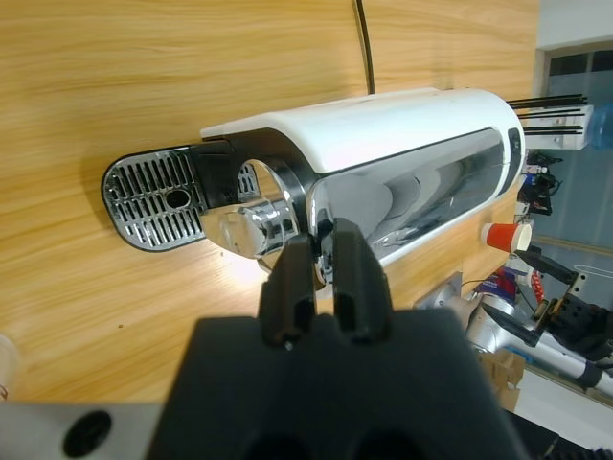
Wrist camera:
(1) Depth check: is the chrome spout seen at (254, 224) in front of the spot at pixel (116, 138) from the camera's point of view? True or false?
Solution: true
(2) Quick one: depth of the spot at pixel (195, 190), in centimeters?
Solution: 26 cm
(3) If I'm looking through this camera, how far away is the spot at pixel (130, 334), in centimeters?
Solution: 28 cm
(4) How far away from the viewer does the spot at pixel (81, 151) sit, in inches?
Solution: 9 in
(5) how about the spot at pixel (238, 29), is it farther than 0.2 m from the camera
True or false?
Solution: true
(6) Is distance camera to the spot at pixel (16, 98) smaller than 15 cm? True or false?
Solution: false
